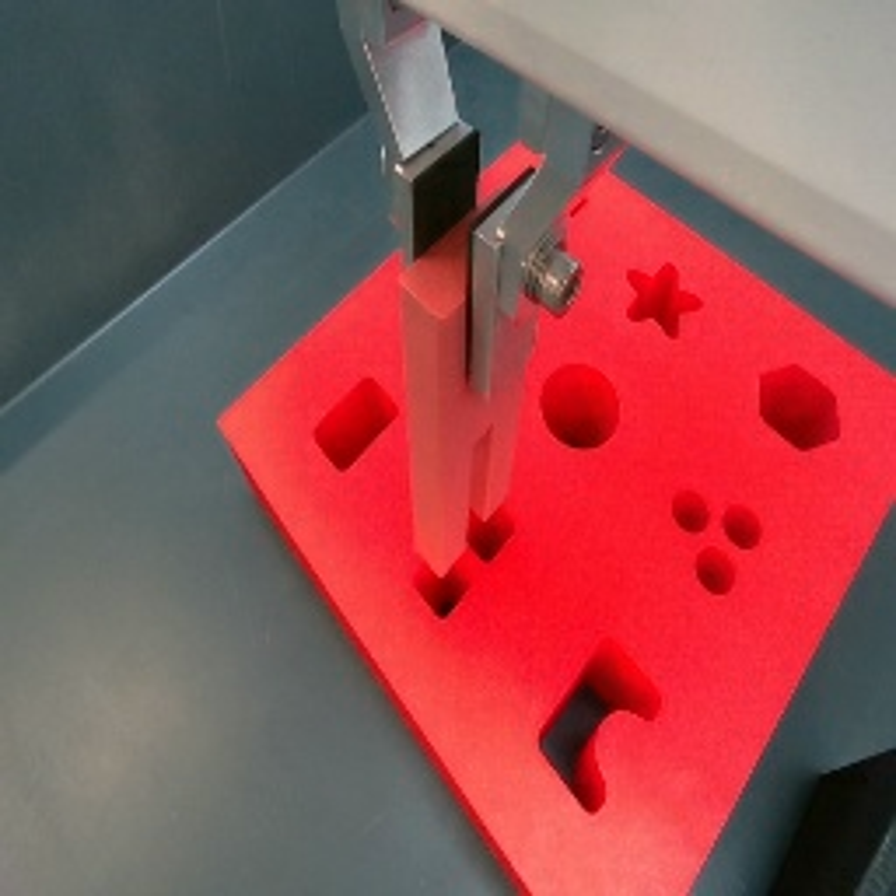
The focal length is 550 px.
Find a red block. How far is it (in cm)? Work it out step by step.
Pixel: (705, 474)
Opposite edges: (383, 678), (863, 357)
Apparent size = √((863 - 383)² + (678 - 357)²) = 577 px
True size ≈ 23.7 cm
Depth = focal length · true size / apparent size = 550 · 23.7 / 577 = 22.6 cm
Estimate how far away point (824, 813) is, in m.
0.20
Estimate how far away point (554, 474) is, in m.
0.23
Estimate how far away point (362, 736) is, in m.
0.24
